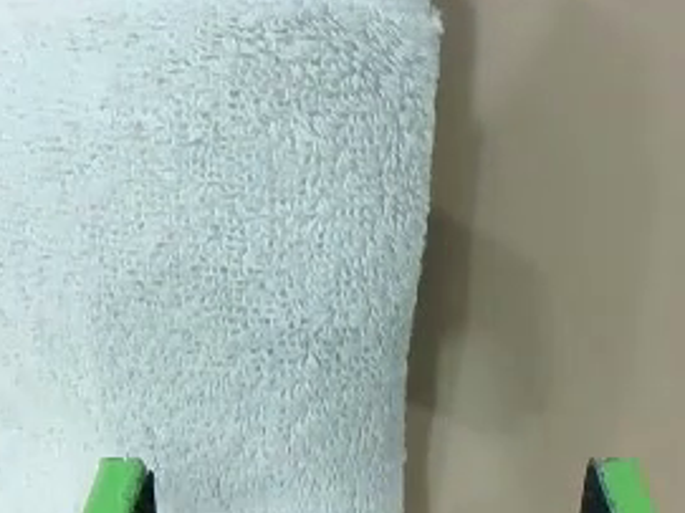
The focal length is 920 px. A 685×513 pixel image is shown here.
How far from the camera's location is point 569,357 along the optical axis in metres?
0.172

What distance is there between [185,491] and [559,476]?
74 millimetres

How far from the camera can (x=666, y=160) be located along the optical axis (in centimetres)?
16.0

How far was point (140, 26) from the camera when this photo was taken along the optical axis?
154 millimetres

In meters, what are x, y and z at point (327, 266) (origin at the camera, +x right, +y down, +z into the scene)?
(-0.003, 0.002, 0.156)

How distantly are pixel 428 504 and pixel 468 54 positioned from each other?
91mm

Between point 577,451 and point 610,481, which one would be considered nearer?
point 610,481

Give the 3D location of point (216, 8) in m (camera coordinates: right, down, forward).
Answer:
(-0.021, -0.041, 0.149)

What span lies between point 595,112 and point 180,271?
3.17 inches

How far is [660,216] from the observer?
16.2 centimetres

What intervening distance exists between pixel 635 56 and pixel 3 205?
0.124 m

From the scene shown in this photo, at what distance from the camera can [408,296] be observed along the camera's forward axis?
15.8 centimetres

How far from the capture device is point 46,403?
0.180 metres

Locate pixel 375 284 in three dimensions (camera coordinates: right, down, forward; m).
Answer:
(0.006, 0.005, 0.156)

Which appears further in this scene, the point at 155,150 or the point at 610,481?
the point at 155,150

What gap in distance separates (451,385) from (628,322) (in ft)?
0.121

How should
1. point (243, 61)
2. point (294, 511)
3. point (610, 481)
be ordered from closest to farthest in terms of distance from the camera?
point (610, 481) → point (243, 61) → point (294, 511)

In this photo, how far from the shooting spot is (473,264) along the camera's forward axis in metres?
0.173

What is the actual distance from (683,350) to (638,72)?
0.053 metres

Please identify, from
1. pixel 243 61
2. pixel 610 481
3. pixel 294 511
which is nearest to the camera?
pixel 610 481

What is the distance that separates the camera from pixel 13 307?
0.177 m

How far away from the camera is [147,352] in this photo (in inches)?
6.67
